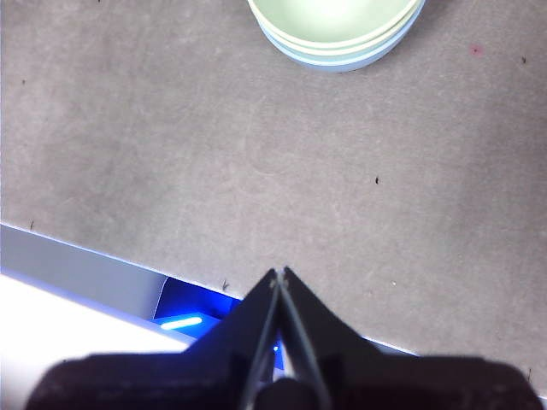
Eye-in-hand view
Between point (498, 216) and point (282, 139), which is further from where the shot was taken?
point (282, 139)
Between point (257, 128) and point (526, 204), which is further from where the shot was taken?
point (257, 128)
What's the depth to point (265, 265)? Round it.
about 34 centimeters
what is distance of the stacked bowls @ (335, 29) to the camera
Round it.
about 35 centimeters
